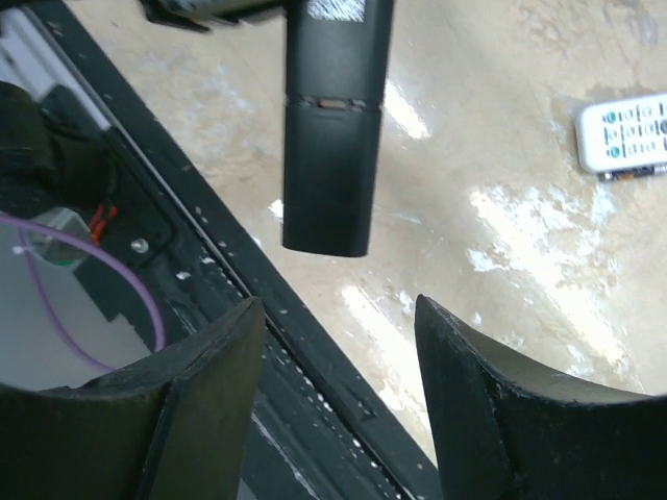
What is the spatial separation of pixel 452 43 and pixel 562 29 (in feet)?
0.271

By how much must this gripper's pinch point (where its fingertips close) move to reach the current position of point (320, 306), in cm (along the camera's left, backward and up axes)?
(1.7, -21.3, -2.7)

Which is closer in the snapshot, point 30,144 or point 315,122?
point 315,122

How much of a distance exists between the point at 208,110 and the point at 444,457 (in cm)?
36.3

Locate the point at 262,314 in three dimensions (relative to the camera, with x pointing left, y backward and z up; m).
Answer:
(0.028, -0.144, -0.020)

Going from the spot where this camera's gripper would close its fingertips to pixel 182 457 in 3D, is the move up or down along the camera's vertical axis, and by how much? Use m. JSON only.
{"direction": "down", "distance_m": 0.018}

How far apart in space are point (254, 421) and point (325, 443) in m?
0.067

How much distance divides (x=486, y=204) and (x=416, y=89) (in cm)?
11.2

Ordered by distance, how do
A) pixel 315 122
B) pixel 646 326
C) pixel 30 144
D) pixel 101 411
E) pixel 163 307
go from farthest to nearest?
pixel 163 307 > pixel 646 326 > pixel 30 144 > pixel 315 122 > pixel 101 411

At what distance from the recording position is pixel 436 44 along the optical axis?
1.097 feet

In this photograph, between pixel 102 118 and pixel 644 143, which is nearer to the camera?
pixel 644 143

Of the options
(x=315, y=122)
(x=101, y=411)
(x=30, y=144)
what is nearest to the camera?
(x=101, y=411)

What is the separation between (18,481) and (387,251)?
12.49 inches

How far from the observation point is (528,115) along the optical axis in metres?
0.322

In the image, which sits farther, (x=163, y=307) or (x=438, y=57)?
(x=163, y=307)

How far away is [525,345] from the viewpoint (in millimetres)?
329

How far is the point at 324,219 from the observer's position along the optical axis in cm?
17.3

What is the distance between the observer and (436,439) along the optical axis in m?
0.115

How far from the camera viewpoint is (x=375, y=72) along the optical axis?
0.488 feet

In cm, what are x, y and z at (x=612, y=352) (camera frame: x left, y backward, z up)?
(-21.0, -31.5, -7.5)

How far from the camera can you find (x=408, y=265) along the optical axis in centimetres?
34.6

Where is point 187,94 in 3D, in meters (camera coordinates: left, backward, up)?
(0.145, -0.382, 0.152)

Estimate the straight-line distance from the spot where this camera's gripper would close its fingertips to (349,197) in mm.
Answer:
46

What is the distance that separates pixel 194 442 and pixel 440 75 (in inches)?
13.15

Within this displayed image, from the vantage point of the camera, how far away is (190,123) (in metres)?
0.382

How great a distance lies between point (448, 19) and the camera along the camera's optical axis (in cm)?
33.2

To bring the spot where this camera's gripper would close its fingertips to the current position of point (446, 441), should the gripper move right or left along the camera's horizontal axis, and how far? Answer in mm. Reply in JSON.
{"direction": "right", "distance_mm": 28}
